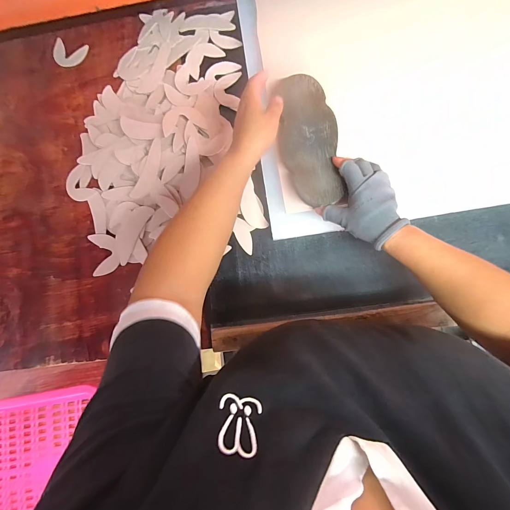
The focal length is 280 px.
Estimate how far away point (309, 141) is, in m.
0.412
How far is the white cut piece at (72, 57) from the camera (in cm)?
55.3
